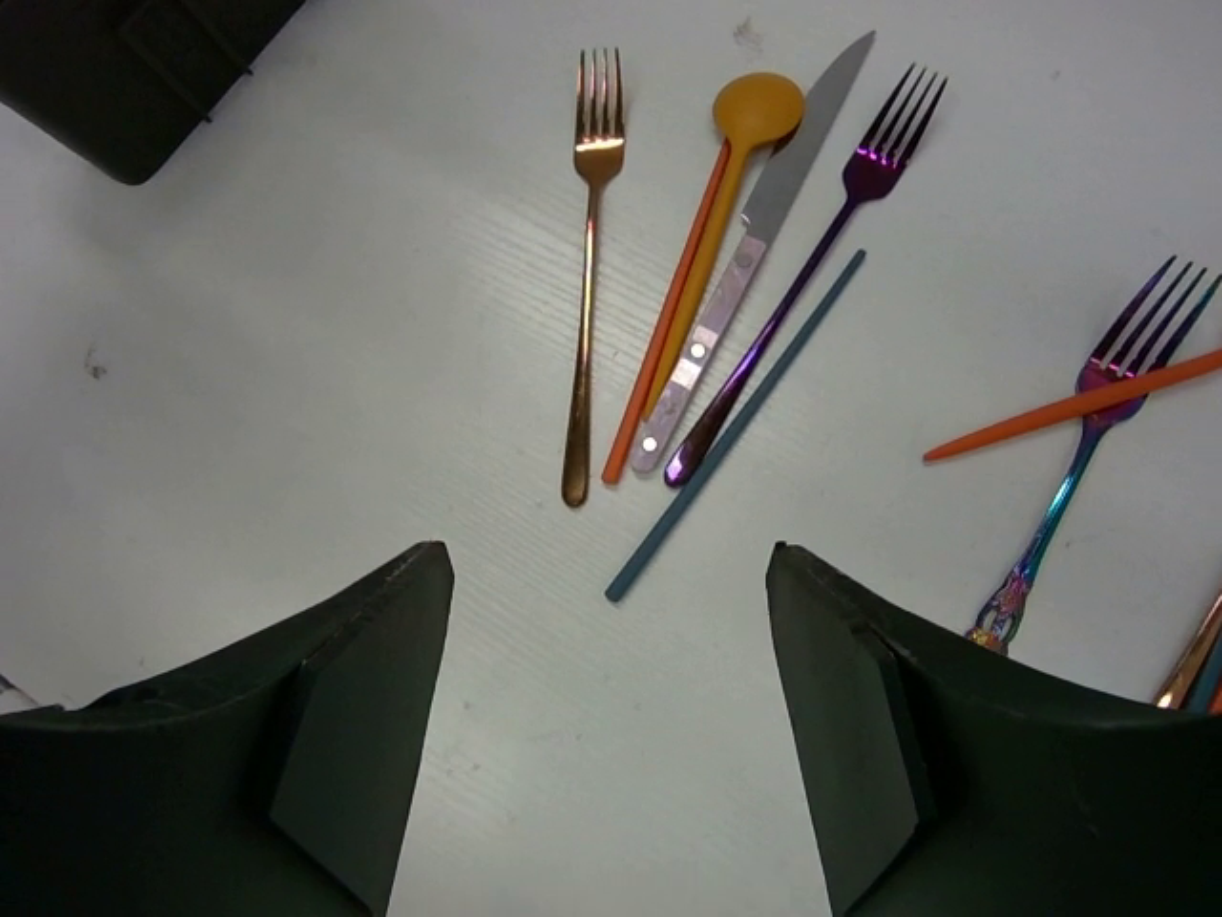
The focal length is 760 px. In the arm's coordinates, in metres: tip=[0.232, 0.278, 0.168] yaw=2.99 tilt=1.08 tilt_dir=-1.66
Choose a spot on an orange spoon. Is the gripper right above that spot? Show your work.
Orange spoon: at (757, 107)
Spot straight below the gripper: (658, 592)
Offset right in the picture ≈ 0.050 m
Offset up in the picture ≈ 0.217 m
Picture right, in the arm's axes = (cos(yaw), sin(yaw)) = (cos(2.99), sin(2.99)) = (-0.989, 0.151)
Picture up, in the arm's axes = (-sin(yaw), cos(yaw)) = (-0.151, -0.989)
Move = offset right × picture right + offset up × picture up = 0.050 × (-0.989, 0.151) + 0.217 × (-0.151, -0.989) = (-0.082, -0.207) m
Target = tip + move = (0.232, 0.278) + (-0.082, -0.207) = (0.150, 0.071) m
Distance to move = √((-0.082)² + (-0.207)²) = 0.223 m
Lined up (within 0.02 m)? 0.223 ≥ 0.02, so no
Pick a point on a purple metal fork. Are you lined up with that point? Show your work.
Purple metal fork: at (835, 239)
Spot straight below the gripper: (658, 592)
Offset right in the picture ≈ 0.081 m
Offset up in the picture ≈ 0.153 m
Picture right, in the arm's axes = (cos(yaw), sin(yaw)) = (cos(2.99), sin(2.99)) = (-0.989, 0.151)
Picture up, in the arm's axes = (-sin(yaw), cos(yaw)) = (-0.151, -0.989)
Move = offset right × picture right + offset up × picture up = 0.081 × (-0.989, 0.151) + 0.153 × (-0.151, -0.989) = (-0.103, -0.139) m
Target = tip + move = (0.232, 0.278) + (-0.103, -0.139) = (0.129, 0.139) m
Distance to move = √((-0.103)² + (-0.139)²) = 0.173 m
Lined up (within 0.02 m)? 0.173 ≥ 0.02, so no
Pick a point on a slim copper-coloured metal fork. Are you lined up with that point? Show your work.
Slim copper-coloured metal fork: at (589, 287)
Spot straight below the gripper: (658, 592)
Offset right in the picture ≈ -0.029 m
Offset up in the picture ≈ 0.135 m
Picture right, in the arm's axes = (cos(yaw), sin(yaw)) = (cos(2.99), sin(2.99)) = (-0.989, 0.151)
Picture up, in the arm's axes = (-sin(yaw), cos(yaw)) = (-0.151, -0.989)
Move = offset right × picture right + offset up × picture up = -0.029 × (-0.989, 0.151) + 0.135 × (-0.151, -0.989) = (0.008, -0.138) m
Target = tip + move = (0.232, 0.278) + (0.008, -0.138) = (0.240, 0.140) m
Distance to move = √(0.008² + (-0.138)²) = 0.138 m
Lined up (within 0.02 m)? 0.138 ≥ 0.02, so no
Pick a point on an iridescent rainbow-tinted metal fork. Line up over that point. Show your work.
Iridescent rainbow-tinted metal fork: at (1051, 507)
Spot straight below the gripper: (658, 592)
Offset right in the picture ≈ 0.157 m
Offset up in the picture ≈ 0.032 m
Picture right, in the arm's axes = (cos(yaw), sin(yaw)) = (cos(2.99), sin(2.99)) = (-0.989, 0.151)
Picture up, in the arm's axes = (-sin(yaw), cos(yaw)) = (-0.151, -0.989)
Move = offset right × picture right + offset up × picture up = 0.157 × (-0.989, 0.151) + 0.032 × (-0.151, -0.989) = (-0.160, -0.008) m
Target = tip + move = (0.232, 0.278) + (-0.160, -0.008) = (0.072, 0.270) m
Distance to move = √((-0.160)² + (-0.008)²) = 0.160 m
Lined up before the move (within 0.02 m)? 0.160 ≥ 0.02, so no
